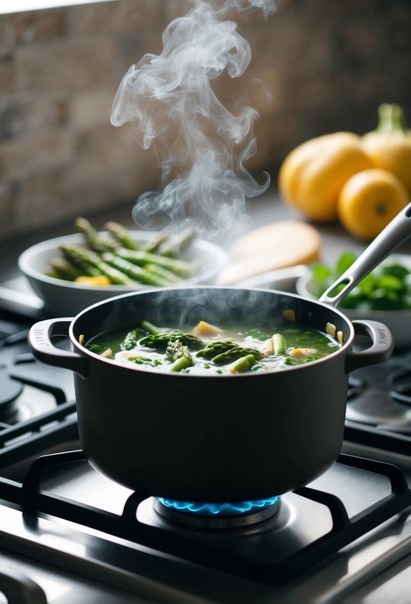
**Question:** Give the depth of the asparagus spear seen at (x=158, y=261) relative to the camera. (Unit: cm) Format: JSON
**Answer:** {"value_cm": 145.1}

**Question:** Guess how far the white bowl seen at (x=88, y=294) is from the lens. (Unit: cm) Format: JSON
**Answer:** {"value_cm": 134.5}

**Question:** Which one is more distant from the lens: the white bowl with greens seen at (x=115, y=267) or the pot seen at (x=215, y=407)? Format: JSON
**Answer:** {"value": "white bowl with greens"}

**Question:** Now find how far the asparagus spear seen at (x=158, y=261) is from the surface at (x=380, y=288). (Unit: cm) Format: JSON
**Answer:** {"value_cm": 28.5}

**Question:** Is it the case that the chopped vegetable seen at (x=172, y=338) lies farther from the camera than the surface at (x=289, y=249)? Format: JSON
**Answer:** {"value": false}

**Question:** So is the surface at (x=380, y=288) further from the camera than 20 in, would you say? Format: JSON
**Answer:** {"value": true}

